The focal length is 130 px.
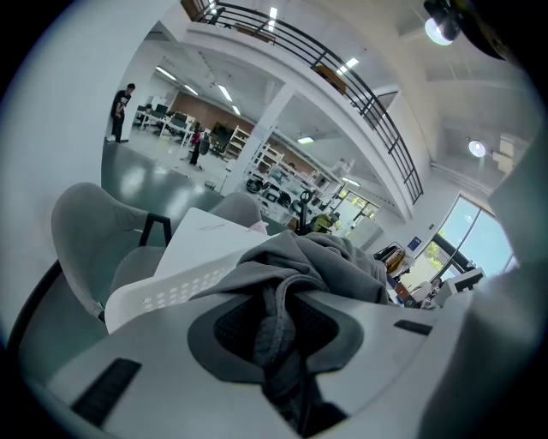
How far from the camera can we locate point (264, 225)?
1.015 meters

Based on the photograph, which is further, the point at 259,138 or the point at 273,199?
the point at 273,199

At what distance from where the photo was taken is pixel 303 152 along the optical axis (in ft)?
7.685

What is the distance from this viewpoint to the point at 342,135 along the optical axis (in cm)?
217.4

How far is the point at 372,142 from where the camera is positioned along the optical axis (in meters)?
2.084

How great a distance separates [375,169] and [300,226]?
2540 millimetres

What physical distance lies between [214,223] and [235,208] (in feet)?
1.179

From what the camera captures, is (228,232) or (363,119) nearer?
(228,232)

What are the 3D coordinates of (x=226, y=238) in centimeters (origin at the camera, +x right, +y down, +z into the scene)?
(-19.3, 7.4, 52.0)

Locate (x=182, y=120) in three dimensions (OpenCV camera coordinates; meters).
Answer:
(-3.548, -3.975, 3.736)

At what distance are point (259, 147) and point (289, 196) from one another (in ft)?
4.285

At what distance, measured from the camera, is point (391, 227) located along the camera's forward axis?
3.893 metres

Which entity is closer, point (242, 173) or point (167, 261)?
point (167, 261)

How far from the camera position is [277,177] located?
2.498 m

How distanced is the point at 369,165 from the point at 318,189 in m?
1.461

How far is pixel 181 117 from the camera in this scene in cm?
367.0

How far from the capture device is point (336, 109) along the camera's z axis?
182.0 cm
